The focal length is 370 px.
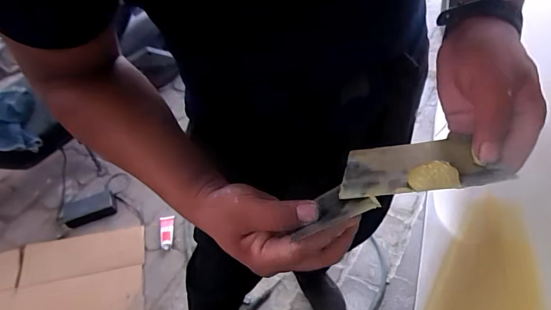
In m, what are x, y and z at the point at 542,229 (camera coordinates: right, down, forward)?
(0.265, 0.074, 0.373)

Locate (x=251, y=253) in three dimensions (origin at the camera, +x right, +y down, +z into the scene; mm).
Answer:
(-21, 84, 320)

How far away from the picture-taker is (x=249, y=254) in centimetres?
32.1

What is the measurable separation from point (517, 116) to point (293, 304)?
1051 millimetres

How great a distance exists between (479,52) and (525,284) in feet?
0.756

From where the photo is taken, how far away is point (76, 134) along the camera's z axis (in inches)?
16.52

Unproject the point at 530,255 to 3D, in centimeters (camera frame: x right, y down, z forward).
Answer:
(25.6, 10.1, 37.6)

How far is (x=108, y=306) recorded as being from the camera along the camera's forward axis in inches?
60.81

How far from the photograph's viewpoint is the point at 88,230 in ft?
4.739

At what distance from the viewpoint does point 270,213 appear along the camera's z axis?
0.312 metres

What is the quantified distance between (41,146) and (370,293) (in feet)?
4.378

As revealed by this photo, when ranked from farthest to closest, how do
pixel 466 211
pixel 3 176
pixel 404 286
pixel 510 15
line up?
pixel 3 176 → pixel 404 286 → pixel 466 211 → pixel 510 15

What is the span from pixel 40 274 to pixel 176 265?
51.8cm

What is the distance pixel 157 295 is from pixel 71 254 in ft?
1.565

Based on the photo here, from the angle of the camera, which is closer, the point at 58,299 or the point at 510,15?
the point at 510,15

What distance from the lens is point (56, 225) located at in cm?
146.1

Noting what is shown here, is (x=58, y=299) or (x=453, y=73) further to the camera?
(x=58, y=299)

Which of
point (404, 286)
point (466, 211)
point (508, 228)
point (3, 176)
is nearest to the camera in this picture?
point (508, 228)

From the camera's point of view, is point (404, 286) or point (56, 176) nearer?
point (404, 286)

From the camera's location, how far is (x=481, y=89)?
0.308 metres

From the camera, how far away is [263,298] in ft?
4.048

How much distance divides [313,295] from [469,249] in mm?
780

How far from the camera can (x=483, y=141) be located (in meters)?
0.309
